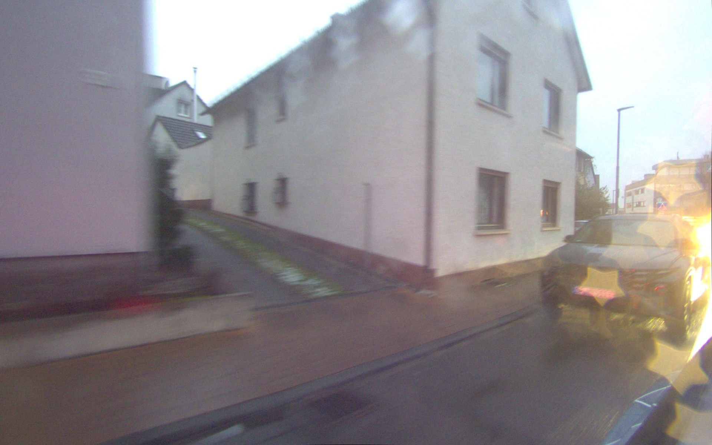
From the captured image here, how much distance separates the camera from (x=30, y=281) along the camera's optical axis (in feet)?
10.9

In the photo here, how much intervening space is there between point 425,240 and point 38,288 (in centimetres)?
573

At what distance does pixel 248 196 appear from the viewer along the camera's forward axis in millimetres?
14186

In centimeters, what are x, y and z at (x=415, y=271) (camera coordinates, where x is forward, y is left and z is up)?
(730, -127, -102)

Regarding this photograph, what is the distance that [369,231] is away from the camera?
8403mm

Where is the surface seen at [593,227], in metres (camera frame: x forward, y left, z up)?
(7.31, -4.80, -0.18)

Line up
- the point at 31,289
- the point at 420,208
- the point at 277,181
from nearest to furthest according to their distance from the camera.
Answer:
1. the point at 31,289
2. the point at 420,208
3. the point at 277,181

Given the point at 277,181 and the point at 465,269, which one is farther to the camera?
the point at 277,181

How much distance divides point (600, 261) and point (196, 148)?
1814 centimetres

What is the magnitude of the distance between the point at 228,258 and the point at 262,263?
771 mm

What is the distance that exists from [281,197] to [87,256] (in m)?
8.08

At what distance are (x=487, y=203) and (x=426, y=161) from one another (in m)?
2.54

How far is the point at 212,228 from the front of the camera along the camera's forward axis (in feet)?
36.2

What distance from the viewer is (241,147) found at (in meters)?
14.6

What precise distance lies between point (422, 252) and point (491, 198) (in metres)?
2.62

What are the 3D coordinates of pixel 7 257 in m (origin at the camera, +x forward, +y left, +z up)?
(3.69, 3.44, -0.38)

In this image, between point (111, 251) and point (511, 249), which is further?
point (511, 249)

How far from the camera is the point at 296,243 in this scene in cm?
997

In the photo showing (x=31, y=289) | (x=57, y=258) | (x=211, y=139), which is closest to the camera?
(x=31, y=289)

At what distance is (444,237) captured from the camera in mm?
7016

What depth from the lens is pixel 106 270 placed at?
3757mm

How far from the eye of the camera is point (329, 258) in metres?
8.69
